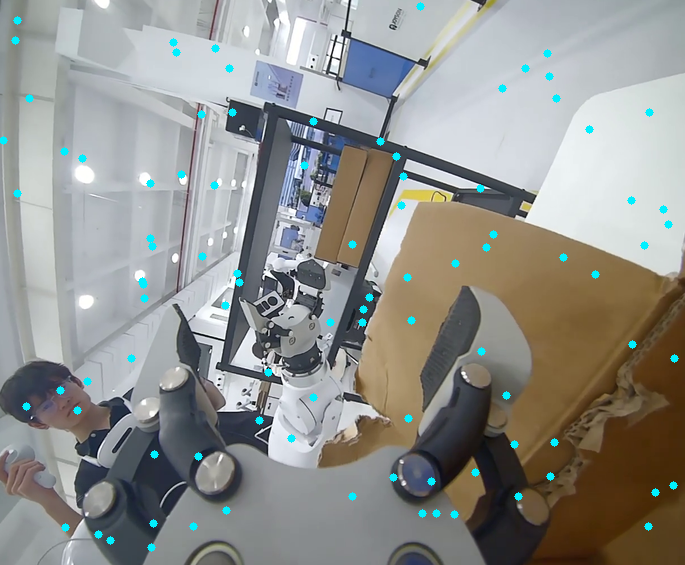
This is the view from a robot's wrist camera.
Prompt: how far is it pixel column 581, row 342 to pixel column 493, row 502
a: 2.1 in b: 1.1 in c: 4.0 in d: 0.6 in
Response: c: 4.0 in

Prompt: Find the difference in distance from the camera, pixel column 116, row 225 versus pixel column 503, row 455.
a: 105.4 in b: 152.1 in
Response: b: 152.1 in

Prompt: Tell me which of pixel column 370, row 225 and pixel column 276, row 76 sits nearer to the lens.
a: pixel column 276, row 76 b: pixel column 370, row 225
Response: b: pixel column 370, row 225

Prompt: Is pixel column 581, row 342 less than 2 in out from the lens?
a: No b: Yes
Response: a: No

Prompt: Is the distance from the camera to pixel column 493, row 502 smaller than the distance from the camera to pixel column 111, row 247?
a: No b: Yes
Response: b: Yes

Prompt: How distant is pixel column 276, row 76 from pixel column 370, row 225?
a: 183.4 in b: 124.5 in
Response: b: 124.5 in

